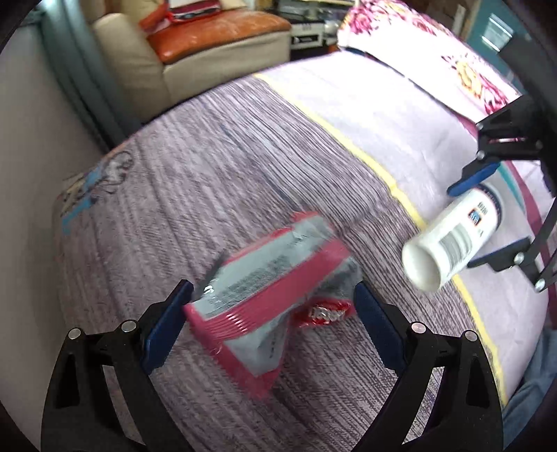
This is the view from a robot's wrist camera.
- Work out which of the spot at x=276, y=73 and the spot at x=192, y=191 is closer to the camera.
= spot at x=192, y=191
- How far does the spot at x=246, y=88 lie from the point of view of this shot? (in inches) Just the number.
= 8.5
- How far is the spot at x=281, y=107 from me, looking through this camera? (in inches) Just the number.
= 7.8
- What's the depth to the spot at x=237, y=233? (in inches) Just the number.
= 5.7
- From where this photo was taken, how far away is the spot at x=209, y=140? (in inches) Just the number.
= 7.1
